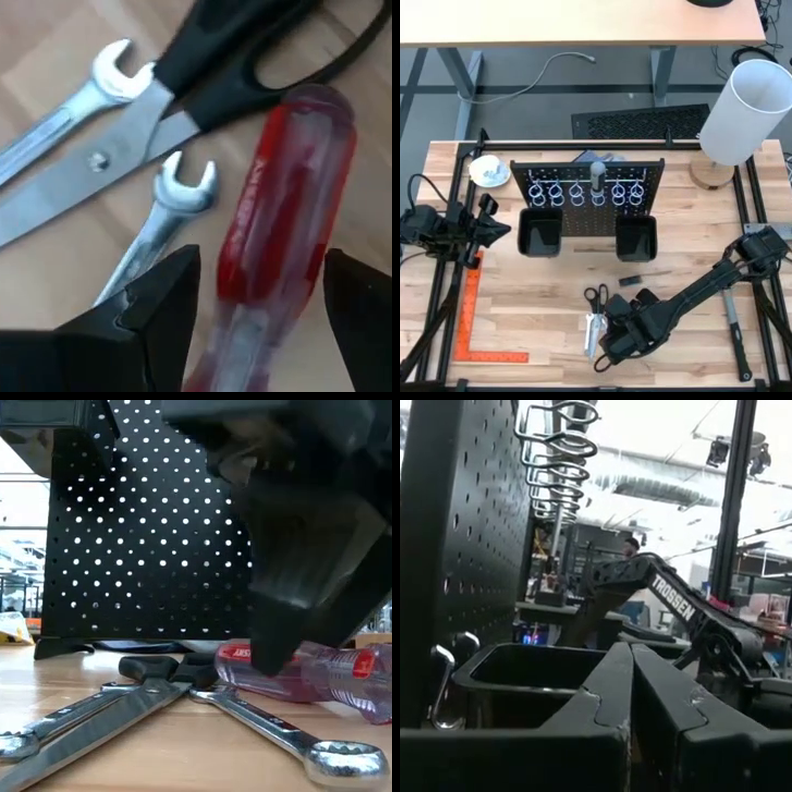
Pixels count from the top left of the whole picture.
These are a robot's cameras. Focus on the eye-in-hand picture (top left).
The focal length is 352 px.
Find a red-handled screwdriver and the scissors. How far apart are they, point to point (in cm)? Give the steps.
Red-handled screwdriver: pixel (282, 207), depth ≈ 9.8 cm
Scissors: pixel (205, 88), depth ≈ 12.2 cm
Difference in the image plane ≈ 4.7 cm
Depth difference = 12.2 - 9.8 = 2.4 cm
Straight-line distance = √(difference in the image plane² + depth difference²) = √(4.7² + 2.4²) = 5.3 cm
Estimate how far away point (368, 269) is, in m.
0.087
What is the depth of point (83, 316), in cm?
6.2
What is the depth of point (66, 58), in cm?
13.0
